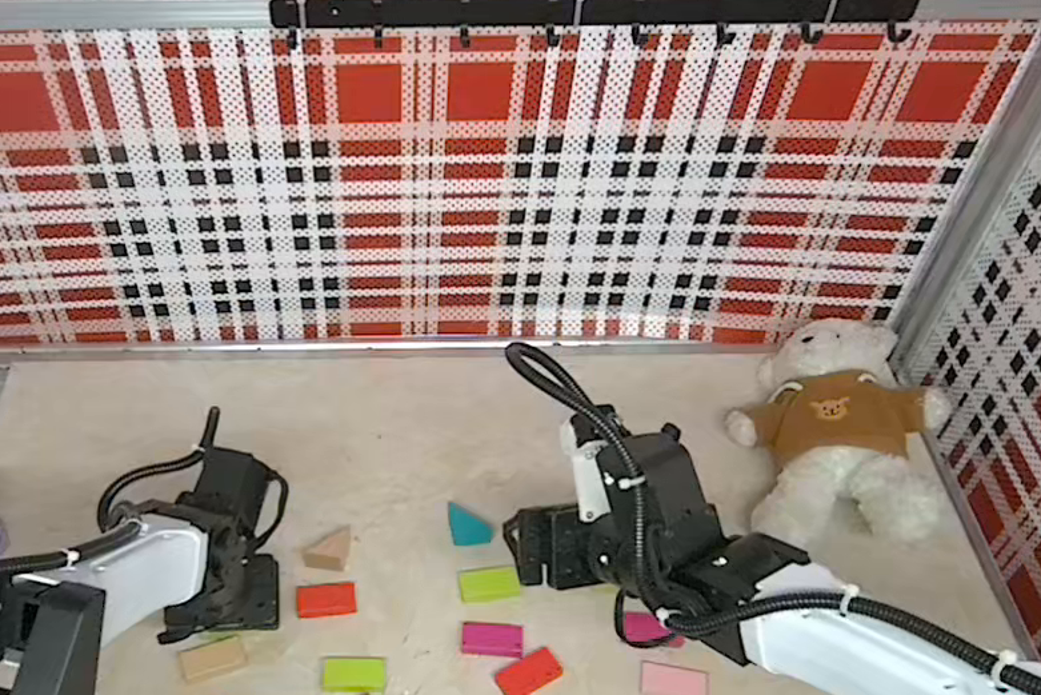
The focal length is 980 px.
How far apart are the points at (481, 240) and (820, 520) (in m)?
0.49
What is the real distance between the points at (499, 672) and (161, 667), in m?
0.33
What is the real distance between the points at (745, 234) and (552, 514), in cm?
55.6
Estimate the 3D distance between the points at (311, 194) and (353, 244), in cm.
8.8
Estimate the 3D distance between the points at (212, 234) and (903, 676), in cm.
88.7
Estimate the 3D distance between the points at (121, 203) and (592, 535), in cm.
67.6
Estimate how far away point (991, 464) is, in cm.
109.9
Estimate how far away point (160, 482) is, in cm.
81.0
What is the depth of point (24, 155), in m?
1.06
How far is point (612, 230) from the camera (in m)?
1.17
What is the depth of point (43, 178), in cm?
108.5
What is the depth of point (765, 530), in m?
1.01
